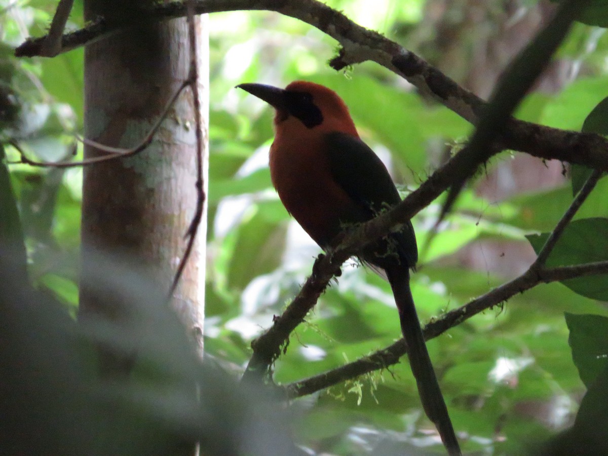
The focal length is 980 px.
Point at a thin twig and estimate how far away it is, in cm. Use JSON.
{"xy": [102, 147], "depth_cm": 88.0}
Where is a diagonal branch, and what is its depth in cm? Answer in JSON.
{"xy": [566, 218], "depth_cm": 91.2}
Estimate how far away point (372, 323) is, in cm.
136.0
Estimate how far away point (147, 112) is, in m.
1.008
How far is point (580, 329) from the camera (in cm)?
90.5
